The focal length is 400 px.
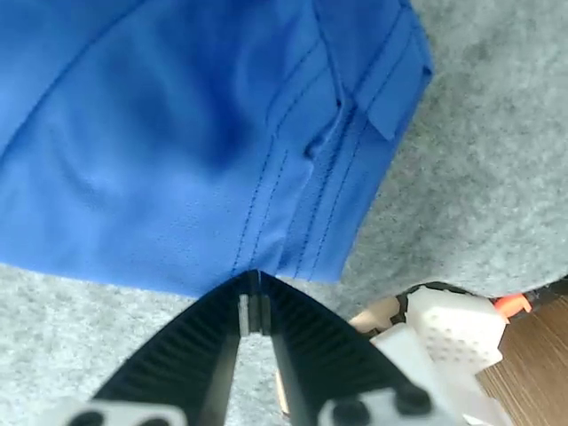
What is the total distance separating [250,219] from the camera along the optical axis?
0.483 ft

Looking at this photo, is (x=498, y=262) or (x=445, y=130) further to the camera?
(x=498, y=262)

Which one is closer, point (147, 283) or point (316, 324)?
point (316, 324)

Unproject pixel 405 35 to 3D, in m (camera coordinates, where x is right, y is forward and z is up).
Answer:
(0.038, 0.124, 0.055)

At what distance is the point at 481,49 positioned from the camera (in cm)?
13.8

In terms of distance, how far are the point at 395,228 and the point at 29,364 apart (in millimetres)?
177

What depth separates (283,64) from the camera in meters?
0.124

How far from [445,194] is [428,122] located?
0.032 metres

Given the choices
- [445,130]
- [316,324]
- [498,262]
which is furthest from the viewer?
[498,262]

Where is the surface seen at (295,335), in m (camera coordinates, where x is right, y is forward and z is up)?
(0.003, 0.104, -0.031)

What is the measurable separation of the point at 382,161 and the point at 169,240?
0.270 feet

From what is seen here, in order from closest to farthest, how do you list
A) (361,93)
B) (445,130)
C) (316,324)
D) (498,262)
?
(316,324) < (361,93) < (445,130) < (498,262)

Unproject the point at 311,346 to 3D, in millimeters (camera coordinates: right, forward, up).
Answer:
(7, 98, -32)

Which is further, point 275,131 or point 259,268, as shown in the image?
point 259,268

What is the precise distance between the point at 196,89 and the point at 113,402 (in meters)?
0.088

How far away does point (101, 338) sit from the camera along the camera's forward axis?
7.23 inches

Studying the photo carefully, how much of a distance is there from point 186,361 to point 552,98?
159 mm

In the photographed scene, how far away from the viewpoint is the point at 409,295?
21.2 cm

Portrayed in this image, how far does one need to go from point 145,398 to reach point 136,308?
0.336 ft

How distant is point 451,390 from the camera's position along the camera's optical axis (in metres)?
0.217

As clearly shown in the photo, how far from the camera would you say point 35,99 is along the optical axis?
4.55 inches

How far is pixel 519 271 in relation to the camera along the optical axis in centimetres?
19.4

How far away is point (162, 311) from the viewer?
0.179 metres
